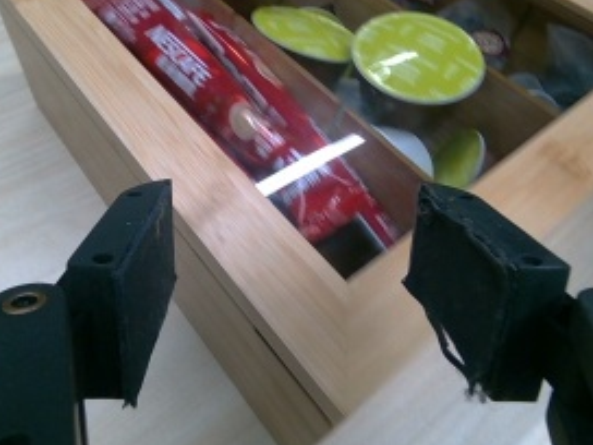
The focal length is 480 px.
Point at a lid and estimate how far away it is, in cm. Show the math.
Location: (417, 57)
Edges: (353, 42), (482, 74)
Size in the image = √((482 − 353)² + (74 − 42)²) = 133 px
Actual size ≈ 5.3 cm
Depth = focal length × actual size ÷ size in the image = 480 × 5.3 ÷ 133 = 19.1 cm
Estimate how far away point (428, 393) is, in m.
0.193
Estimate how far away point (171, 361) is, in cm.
19.4
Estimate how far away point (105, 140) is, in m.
0.168
